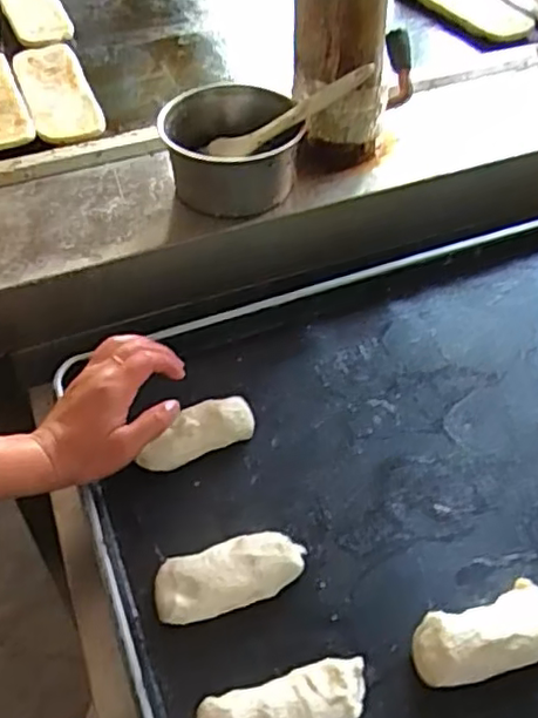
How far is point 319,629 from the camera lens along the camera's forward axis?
0.512m

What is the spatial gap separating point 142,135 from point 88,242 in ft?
0.545

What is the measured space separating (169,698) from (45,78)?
0.661 metres

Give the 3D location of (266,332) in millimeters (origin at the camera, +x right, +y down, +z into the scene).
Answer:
(-3, -26, 656)

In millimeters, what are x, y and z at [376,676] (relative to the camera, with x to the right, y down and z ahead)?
(68, 202, 492)

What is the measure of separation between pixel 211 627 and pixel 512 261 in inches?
17.53

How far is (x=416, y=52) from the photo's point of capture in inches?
36.07

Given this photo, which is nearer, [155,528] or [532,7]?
[155,528]

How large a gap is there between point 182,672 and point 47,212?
41.8 centimetres

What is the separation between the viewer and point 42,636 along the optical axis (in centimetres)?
130.9

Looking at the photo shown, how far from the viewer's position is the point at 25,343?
26.00 inches

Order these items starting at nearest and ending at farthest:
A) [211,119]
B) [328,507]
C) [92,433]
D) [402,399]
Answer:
1. [92,433]
2. [328,507]
3. [402,399]
4. [211,119]

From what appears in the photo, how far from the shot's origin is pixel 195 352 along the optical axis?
0.639 meters

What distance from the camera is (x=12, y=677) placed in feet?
4.240

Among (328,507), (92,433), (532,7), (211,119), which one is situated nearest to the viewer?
(92,433)

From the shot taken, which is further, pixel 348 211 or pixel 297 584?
pixel 348 211

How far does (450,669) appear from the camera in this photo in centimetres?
47.1

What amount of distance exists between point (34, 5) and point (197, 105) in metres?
0.375

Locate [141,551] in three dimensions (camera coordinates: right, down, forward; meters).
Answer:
(-0.092, 0.136, 0.531)

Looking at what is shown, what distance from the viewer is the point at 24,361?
67.6 cm

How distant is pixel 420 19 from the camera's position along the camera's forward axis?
94.6 centimetres

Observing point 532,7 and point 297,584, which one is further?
point 532,7

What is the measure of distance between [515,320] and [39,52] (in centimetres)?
61.4
